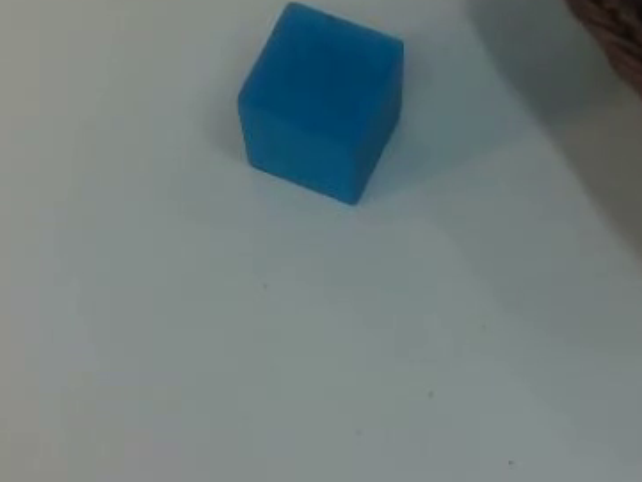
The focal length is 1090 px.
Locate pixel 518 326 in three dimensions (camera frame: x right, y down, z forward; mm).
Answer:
(78, 33, 425)

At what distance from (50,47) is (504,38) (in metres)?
0.197

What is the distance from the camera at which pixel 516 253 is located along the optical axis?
43.9cm

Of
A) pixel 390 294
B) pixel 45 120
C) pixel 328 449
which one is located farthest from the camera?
pixel 45 120

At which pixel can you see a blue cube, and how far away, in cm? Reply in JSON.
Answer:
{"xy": [321, 102], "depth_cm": 41.6}

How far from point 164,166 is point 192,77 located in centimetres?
4.5

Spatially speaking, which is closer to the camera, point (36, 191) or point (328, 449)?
point (328, 449)

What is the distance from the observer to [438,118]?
46.9cm

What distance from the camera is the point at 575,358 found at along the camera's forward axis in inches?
16.47

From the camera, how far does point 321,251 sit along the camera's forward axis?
17.40 inches

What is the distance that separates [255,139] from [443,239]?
0.280 ft

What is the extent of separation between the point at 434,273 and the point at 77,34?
0.191 m

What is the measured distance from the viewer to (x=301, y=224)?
0.448m

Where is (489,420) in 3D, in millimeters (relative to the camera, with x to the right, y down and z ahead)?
(64, 68, 408)

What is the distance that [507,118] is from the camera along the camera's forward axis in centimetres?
46.8

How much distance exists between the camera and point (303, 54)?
1.396 ft

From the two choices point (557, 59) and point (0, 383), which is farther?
point (557, 59)

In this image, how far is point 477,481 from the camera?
398mm
